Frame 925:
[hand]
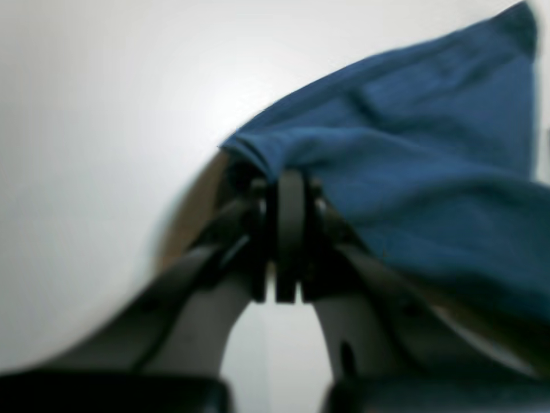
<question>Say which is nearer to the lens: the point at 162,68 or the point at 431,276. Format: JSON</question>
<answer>{"result": "point at 162,68"}</answer>
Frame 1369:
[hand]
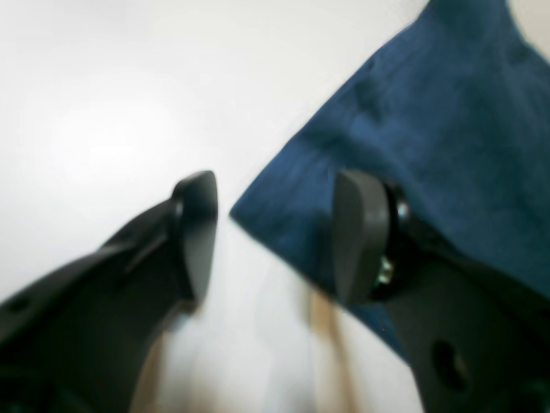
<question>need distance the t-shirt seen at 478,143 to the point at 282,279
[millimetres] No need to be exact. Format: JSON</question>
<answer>{"result_mm": 166}</answer>
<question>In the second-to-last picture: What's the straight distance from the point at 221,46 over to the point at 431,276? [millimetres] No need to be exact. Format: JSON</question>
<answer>{"result_mm": 201}</answer>
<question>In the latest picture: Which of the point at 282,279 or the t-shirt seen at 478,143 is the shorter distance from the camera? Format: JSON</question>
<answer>{"result": "point at 282,279"}</answer>
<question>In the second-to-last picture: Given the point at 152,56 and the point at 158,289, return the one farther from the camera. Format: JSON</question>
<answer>{"result": "point at 152,56"}</answer>
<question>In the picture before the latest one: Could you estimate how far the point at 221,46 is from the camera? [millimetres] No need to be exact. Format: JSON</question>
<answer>{"result_mm": 190}</answer>
